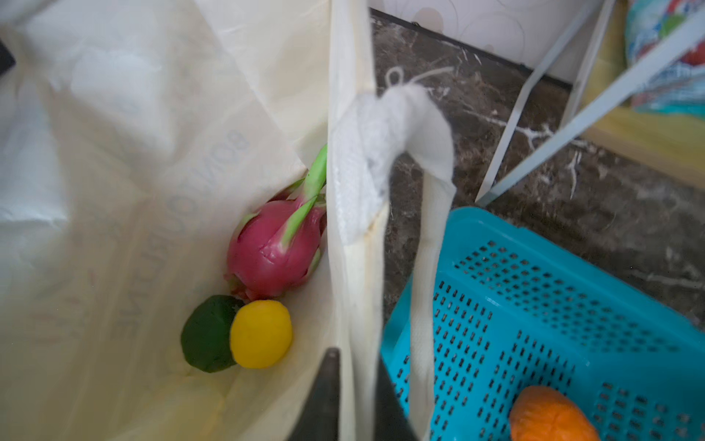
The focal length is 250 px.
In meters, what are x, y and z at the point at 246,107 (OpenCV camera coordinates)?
(-0.089, -0.088, 0.207)

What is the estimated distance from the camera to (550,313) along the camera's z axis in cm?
25.6

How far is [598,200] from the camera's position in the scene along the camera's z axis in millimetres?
330

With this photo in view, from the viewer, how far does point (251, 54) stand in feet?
0.524

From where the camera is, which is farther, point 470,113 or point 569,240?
point 470,113

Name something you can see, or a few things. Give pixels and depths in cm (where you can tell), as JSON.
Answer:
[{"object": "dark green round fruit", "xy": [206, 334]}, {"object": "white woven strap handle", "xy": [401, 125]}, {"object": "yellow lemon", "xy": [261, 334]}, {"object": "pink dragon fruit", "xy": [273, 248], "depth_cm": 22.6}]

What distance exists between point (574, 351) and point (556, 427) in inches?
3.82

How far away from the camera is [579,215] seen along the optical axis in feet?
1.067

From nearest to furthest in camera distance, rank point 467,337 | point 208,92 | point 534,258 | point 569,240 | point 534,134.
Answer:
point 208,92 < point 534,258 < point 467,337 < point 569,240 < point 534,134

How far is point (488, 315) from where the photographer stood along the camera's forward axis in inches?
11.55

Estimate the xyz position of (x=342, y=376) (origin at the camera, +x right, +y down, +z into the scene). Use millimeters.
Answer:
(-3, 45, 76)

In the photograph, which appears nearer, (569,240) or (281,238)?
(281,238)

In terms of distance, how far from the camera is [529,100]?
1.222 feet

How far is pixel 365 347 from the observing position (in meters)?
0.077

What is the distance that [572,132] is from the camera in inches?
7.06

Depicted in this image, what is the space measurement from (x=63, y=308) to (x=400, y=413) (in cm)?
20.4

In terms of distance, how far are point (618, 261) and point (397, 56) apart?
1.330 feet

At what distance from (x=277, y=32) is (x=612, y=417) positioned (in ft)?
1.389
